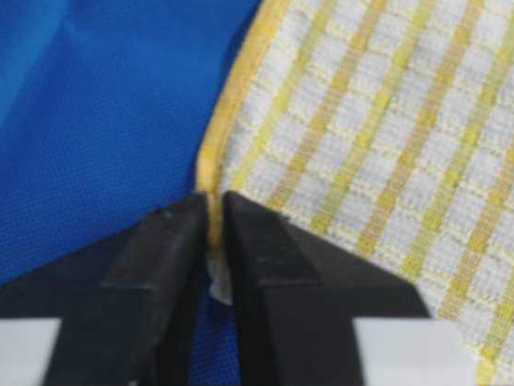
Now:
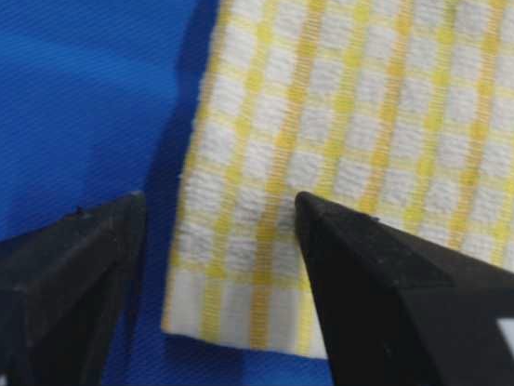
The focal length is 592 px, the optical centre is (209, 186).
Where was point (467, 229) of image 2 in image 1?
out of view
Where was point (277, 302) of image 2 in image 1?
out of view
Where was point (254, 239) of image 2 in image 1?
out of view
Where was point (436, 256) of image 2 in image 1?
on the gripper
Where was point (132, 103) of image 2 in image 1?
out of view
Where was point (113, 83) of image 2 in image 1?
out of view
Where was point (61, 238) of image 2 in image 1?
on the gripper
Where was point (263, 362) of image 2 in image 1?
out of view
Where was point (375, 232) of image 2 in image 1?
on the gripper
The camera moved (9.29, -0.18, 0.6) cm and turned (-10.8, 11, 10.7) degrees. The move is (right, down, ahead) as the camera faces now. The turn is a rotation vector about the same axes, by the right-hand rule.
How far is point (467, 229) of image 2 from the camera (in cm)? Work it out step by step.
In image 1: out of view, so can't triangulate
Estimated depth ≈ 16.9 cm
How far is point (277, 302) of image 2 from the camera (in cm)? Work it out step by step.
In image 1: out of view, so can't triangulate
Estimated depth ≈ 16.0 cm
